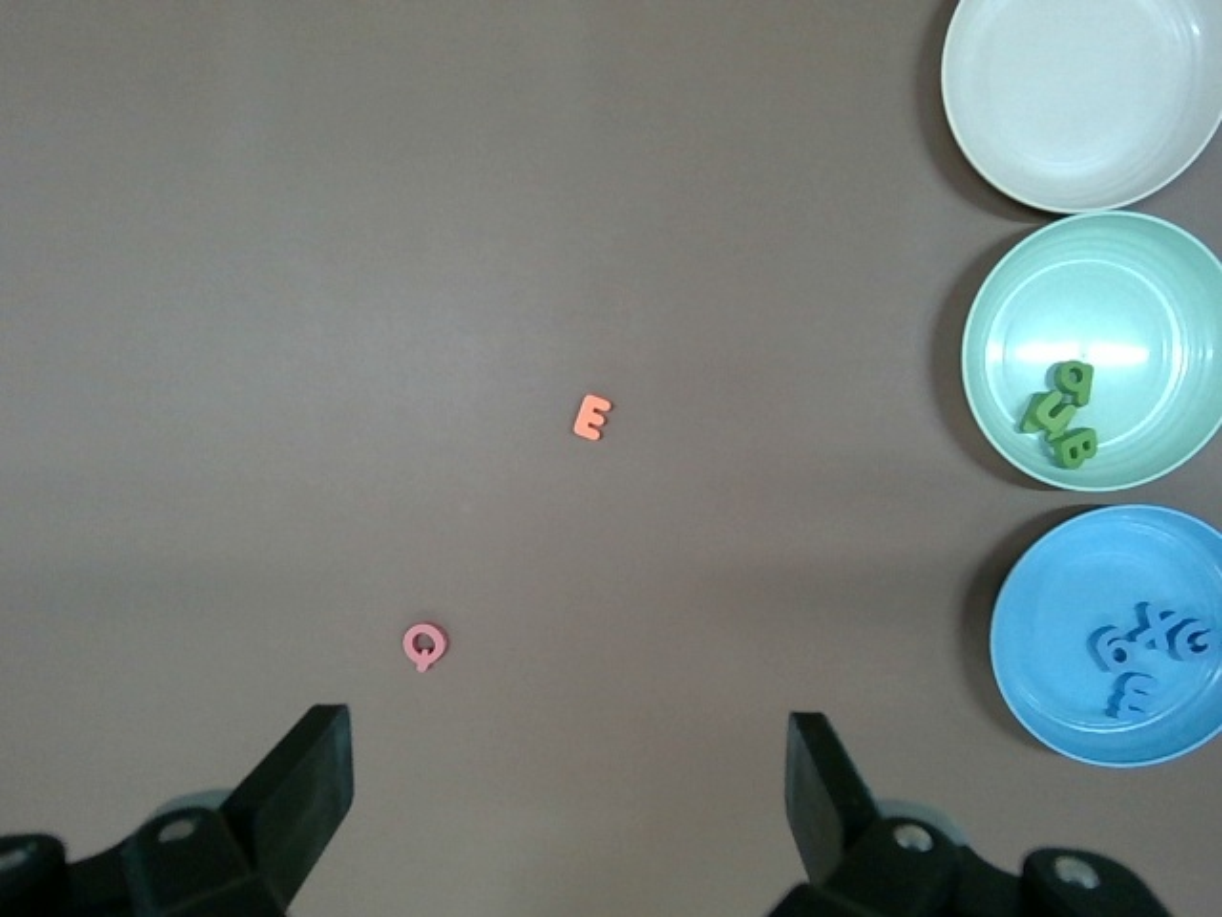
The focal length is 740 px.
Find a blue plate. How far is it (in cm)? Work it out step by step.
Location: (1110, 610)
Opposite edges: (1106, 509), (1106, 765)
Span in the image = 765 - 509 = 256 px
Physical span ~ 19.4 cm
Distance from the camera = focal length * physical span / span in the image = 740 * 19.4 / 256 = 56.1 cm
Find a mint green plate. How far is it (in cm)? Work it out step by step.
Location: (1114, 291)
Opposite edges: (1092, 214), (1092, 490)
Span in the image = 490 - 214 = 276 px
Physical span ~ 19.5 cm
Distance from the camera = focal length * physical span / span in the image = 740 * 19.5 / 276 = 52.3 cm
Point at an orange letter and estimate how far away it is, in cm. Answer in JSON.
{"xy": [596, 405], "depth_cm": 55.9}
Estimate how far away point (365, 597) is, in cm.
58.5
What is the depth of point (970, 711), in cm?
57.2
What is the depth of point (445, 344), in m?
0.566
